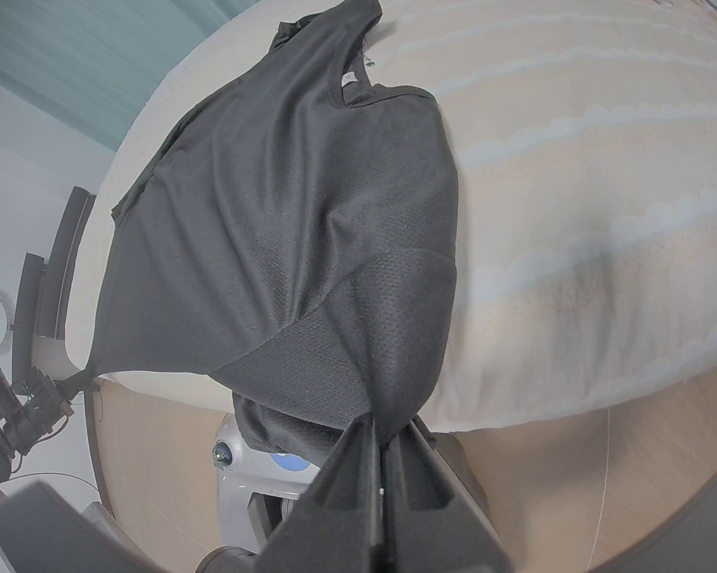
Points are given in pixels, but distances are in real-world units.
From the point at (357, 113) to the point at (410, 62) it is 85 mm.
From the point at (573, 404) to the point at (203, 288) it is 249 mm.
From the point at (503, 107) to the point at (176, 288) it is 289 mm.
The point at (357, 113) sits 151 mm from the camera.
Given the point at (203, 288) and the point at (538, 271), the farther one from the lens is the point at (203, 288).
Relative to the camera, the point at (410, 62) sits at a depth of 163 mm.
